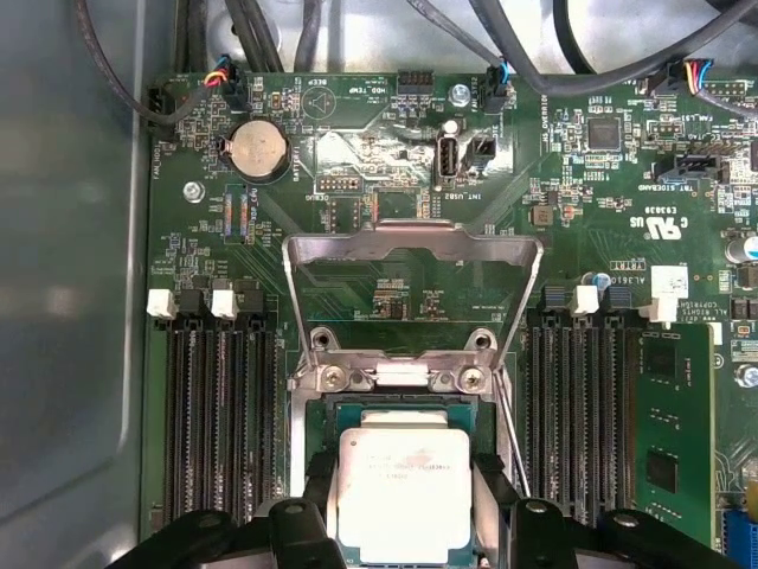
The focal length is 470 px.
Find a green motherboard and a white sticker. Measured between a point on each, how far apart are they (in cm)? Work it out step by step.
Green motherboard: at (635, 417), depth ≈ 15.4 cm
White sticker: at (669, 279), depth ≈ 16.4 cm
Offset in the image plane ≈ 4.9 cm
Depth offset = 16.4 − 15.4 = 1.0 cm
Total distance = √(offset in the image plane² + depth offset²) = √(4.9² + 1.0²) = 5.0 cm
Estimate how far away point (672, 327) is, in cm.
14.1
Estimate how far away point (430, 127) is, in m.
0.168
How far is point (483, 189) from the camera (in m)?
0.166
